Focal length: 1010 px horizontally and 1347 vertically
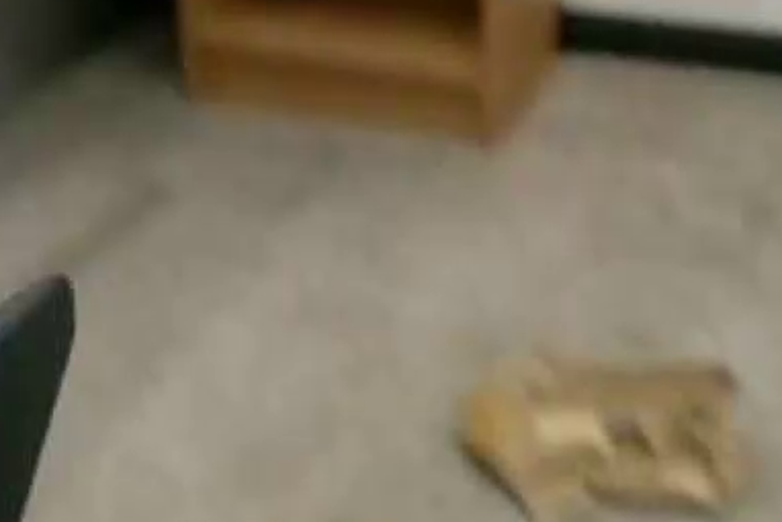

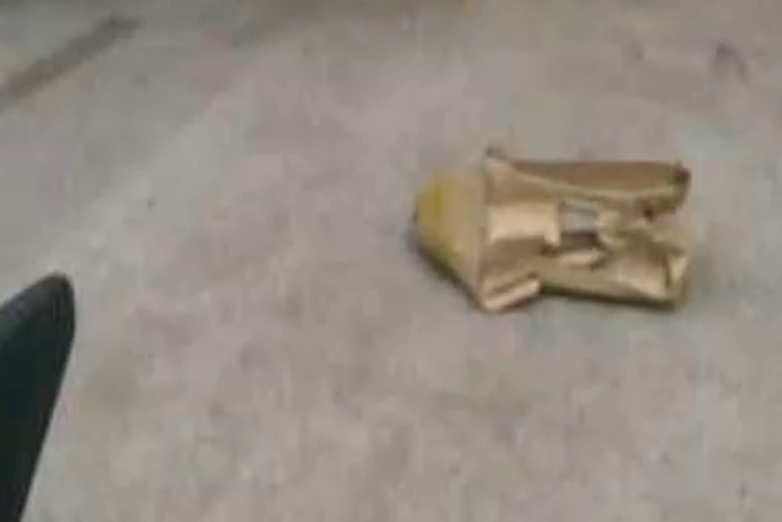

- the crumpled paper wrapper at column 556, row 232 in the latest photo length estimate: 6.9 inches
